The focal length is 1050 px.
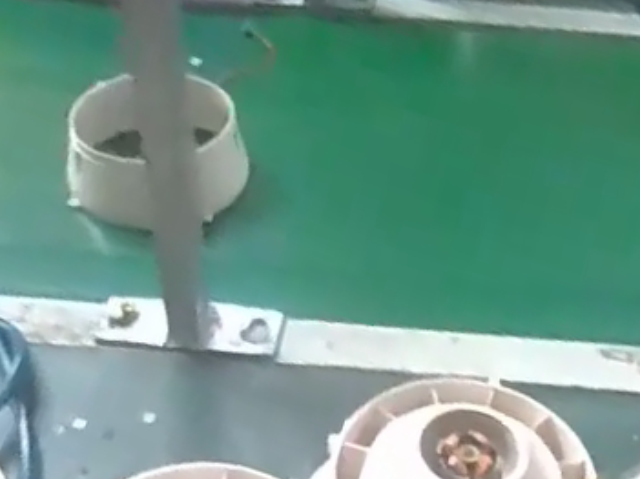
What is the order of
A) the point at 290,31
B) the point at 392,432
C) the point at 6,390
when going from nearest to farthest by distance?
the point at 392,432, the point at 6,390, the point at 290,31

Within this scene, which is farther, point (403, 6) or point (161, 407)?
point (403, 6)

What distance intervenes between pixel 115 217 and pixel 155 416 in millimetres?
209

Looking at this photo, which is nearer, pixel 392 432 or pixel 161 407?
pixel 392 432

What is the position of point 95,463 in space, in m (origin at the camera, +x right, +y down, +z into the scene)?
(-0.122, 0.122, 0.584)

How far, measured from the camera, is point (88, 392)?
0.617 m

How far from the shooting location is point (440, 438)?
0.498m

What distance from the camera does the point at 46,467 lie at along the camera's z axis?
0.580 meters

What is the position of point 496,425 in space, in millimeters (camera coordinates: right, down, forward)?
(86, 90, 503)

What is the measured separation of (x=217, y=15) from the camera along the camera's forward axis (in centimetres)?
94.0

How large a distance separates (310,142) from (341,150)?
31mm

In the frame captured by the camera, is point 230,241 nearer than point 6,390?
No

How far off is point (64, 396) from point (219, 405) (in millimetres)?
92

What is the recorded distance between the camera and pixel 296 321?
25.80 inches

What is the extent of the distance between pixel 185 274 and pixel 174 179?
6.9cm

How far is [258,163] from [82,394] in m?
0.382

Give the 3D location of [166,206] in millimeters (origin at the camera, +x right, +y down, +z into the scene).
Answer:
(-82, -18, 579)

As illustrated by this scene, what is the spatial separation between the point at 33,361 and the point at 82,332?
0.038 meters

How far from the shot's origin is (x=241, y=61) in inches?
37.30

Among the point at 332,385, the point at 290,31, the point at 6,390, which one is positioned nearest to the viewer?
the point at 6,390

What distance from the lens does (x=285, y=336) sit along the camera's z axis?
645mm

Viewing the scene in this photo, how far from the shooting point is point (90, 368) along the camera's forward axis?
0.632 meters

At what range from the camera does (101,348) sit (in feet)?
2.118
